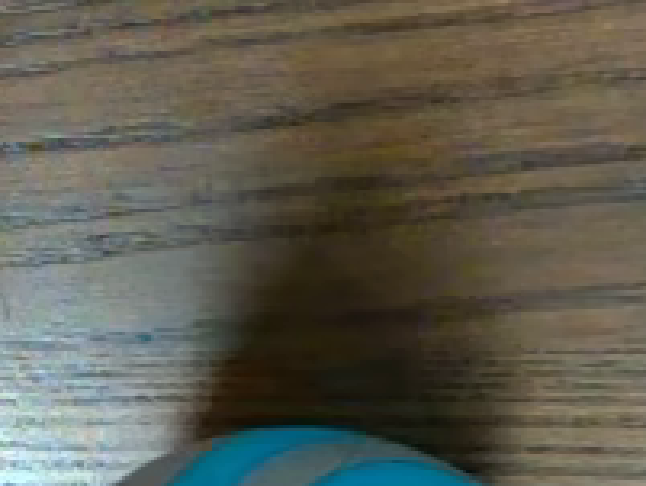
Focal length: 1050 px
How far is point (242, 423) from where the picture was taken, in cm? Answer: 11.3 cm
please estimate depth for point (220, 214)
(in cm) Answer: 10.5 cm
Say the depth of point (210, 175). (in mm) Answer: 104 mm
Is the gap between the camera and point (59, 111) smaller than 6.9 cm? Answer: no
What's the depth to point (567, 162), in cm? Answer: 9.7 cm
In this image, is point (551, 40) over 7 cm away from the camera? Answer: yes
